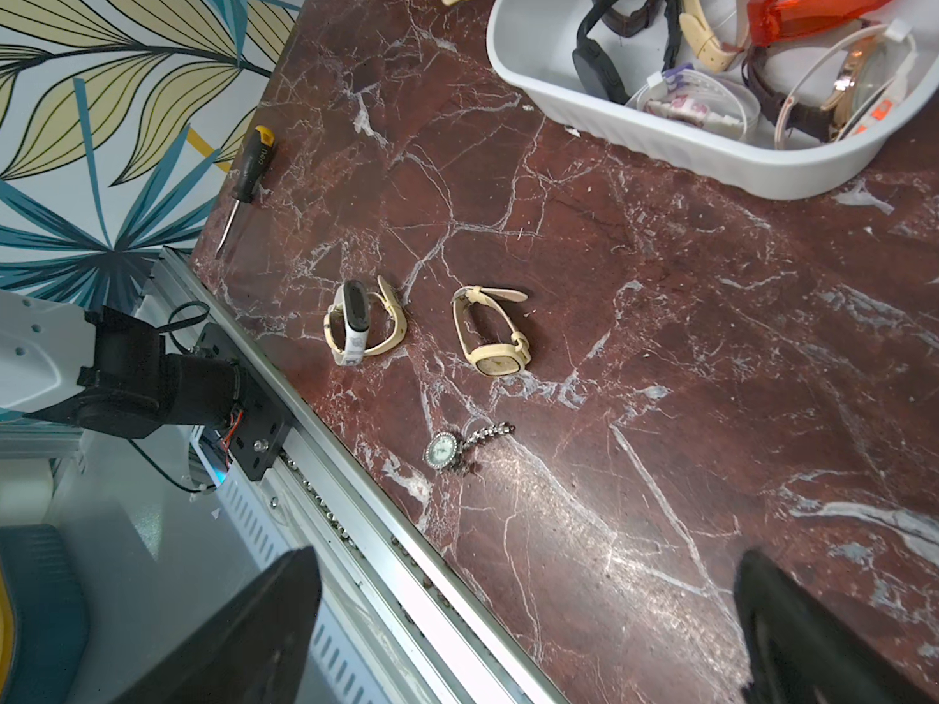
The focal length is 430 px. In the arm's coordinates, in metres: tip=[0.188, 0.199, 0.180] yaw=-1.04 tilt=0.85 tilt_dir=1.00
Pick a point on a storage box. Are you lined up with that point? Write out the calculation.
Storage box: at (543, 4)
Going straight down, the gripper lands at: (659, 502)
Error right in the picture ≈ -0.049 m
Error up in the picture ≈ 0.313 m
Picture right, in the arm's axes = (cos(yaw), sin(yaw)) = (cos(-1.04), sin(-1.04)) = (0.506, -0.862)
Picture up, in the arm's axes = (-sin(yaw), cos(yaw)) = (0.862, 0.506)
Move = error right × picture right + error up × picture up = -0.049 × (0.506, -0.862) + 0.313 × (0.862, 0.506) = (0.245, 0.201) m
Target = tip + move = (0.188, 0.199) + (0.245, 0.201) = (0.433, 0.400) m
Length of the move = √(0.245² + 0.201²) = 0.317 m
Lined up (within 0.02 m)? 0.317 ≥ 0.02, so no
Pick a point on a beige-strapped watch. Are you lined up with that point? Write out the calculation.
Beige-strapped watch: at (497, 360)
Going straight down, the gripper lands at: (659, 502)
Error right in the picture ≈ -0.095 m
Error up in the picture ≈ 0.079 m
Picture right, in the arm's axes = (cos(yaw), sin(yaw)) = (cos(-1.04), sin(-1.04)) = (0.506, -0.862)
Picture up, in the arm's axes = (-sin(yaw), cos(yaw)) = (0.862, 0.506)
Move = error right × picture right + error up × picture up = -0.095 × (0.506, -0.862) + 0.079 × (0.862, 0.506) = (0.020, 0.122) m
Target = tip + move = (0.188, 0.199) + (0.020, 0.122) = (0.208, 0.321) m
Length of the move = √(0.020² + 0.122²) = 0.124 m
Lined up (within 0.02 m)? 0.124 ≥ 0.02, so no
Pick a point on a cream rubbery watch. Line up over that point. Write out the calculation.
Cream rubbery watch: at (714, 52)
Going straight down, the gripper lands at: (659, 502)
Error right in the picture ≈ 0.054 m
Error up in the picture ≈ 0.238 m
Picture right, in the arm's axes = (cos(yaw), sin(yaw)) = (cos(-1.04), sin(-1.04)) = (0.506, -0.862)
Picture up, in the arm's axes = (-sin(yaw), cos(yaw)) = (0.862, 0.506)
Move = error right × picture right + error up × picture up = 0.054 × (0.506, -0.862) + 0.238 × (0.862, 0.506) = (0.232, 0.074) m
Target = tip + move = (0.188, 0.199) + (0.232, 0.074) = (0.420, 0.273) m
Length of the move = √(0.232² + 0.074²) = 0.244 m
Already lined up (within 0.02 m)? 0.244 ≥ 0.02, so no
